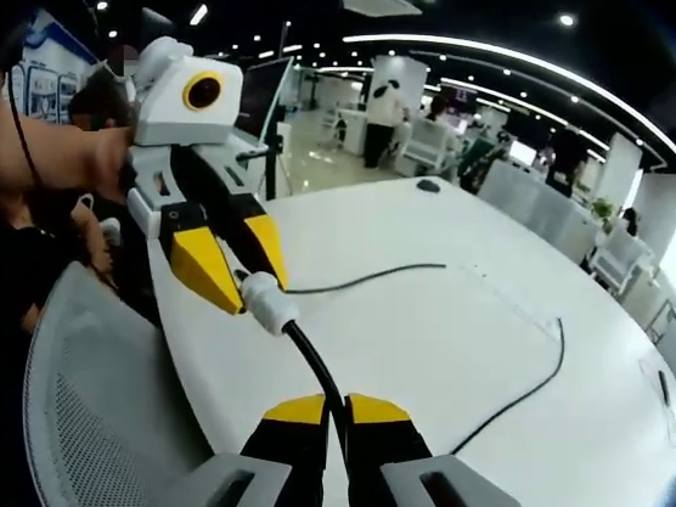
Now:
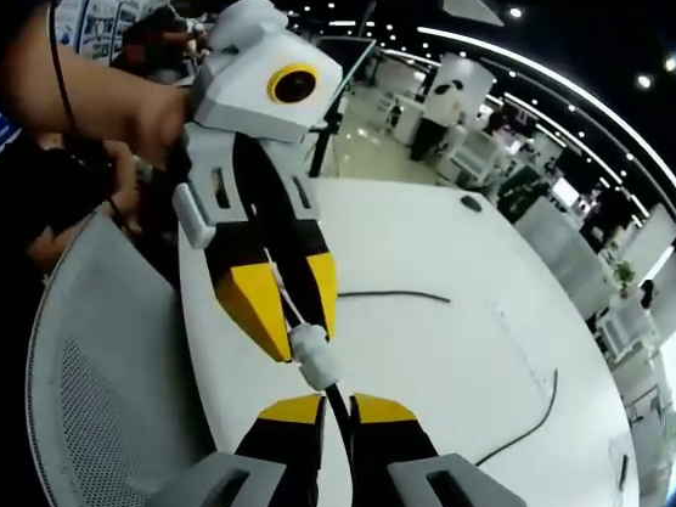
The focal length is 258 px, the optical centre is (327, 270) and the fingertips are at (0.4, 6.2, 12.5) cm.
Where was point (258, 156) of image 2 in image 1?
[192, 158]
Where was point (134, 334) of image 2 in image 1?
[124, 370]
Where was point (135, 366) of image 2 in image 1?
[129, 398]
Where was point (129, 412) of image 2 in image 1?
[127, 446]
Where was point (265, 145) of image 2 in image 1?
[197, 149]
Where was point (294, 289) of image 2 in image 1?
[241, 253]
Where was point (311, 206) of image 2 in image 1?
[245, 184]
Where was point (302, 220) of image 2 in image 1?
[236, 195]
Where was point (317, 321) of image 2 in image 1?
[264, 270]
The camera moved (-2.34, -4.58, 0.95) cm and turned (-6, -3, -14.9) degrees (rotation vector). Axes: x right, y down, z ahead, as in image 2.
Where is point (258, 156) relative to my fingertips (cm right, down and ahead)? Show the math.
In image 1: (192, 158)
Lens distortion: too large to triangulate
Depth ~ 14.1 cm
Right of the camera ~ -4.2 cm
Down from the camera ~ -6.9 cm
From the fingertips = (right, down, depth) - fingertips = (-4.2, -6.9, 14.1) - (0.4, 6.2, 12.5) = (-4.6, -13.1, 1.6) cm
Between the fingers? no
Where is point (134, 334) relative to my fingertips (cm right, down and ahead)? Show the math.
In image 1: (124, 370)
Lens distortion: too large to triangulate
Depth ~ 22.4 cm
Right of the camera ~ -21.7 cm
Down from the camera ~ 7.3 cm
From the fingertips = (right, down, depth) - fingertips = (-21.7, 7.3, 22.4) - (0.4, 6.2, 12.5) = (-22.1, 1.1, 9.9) cm
Between the fingers? no
